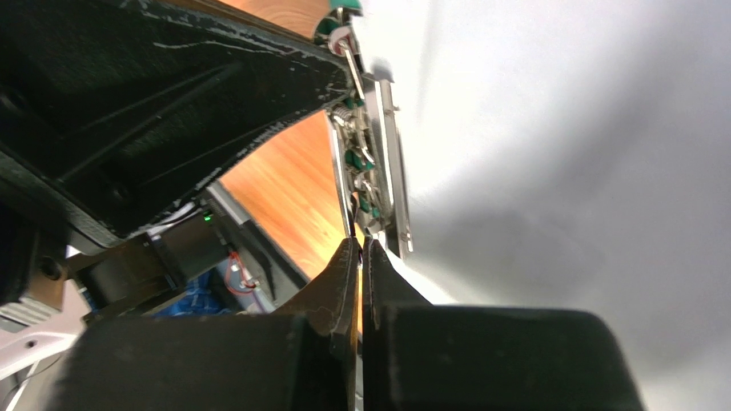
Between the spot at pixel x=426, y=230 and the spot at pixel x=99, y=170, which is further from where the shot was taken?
spot at pixel x=426, y=230

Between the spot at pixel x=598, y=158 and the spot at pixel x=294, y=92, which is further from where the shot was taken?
spot at pixel x=294, y=92

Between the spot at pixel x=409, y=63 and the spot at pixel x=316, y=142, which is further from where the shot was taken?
spot at pixel x=316, y=142

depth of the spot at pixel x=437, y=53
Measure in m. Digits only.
0.087

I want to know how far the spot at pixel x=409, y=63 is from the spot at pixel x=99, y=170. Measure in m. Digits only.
0.084

